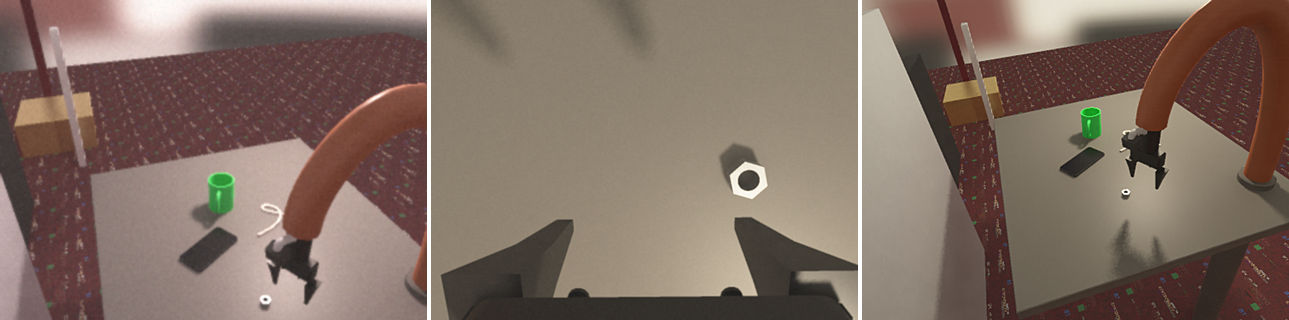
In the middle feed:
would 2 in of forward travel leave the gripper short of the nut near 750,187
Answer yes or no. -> yes
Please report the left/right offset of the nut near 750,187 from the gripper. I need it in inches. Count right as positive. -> 2.2
